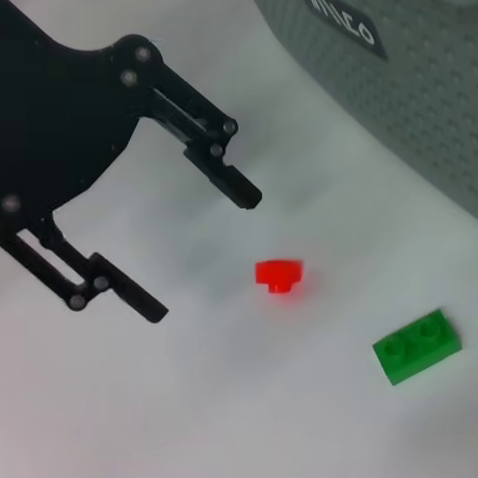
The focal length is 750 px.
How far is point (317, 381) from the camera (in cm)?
31.1
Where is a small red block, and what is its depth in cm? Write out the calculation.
Location: (277, 276)
Opposite edges: (253, 277), (302, 277)
Apparent size = 302 − 253 = 49 px
Actual size ≈ 2.2 cm
Distance from the camera = focal length × actual size / apparent size = 750 × 2.2 / 49 = 33.7 cm
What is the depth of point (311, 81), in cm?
41.2
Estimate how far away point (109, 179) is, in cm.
42.6
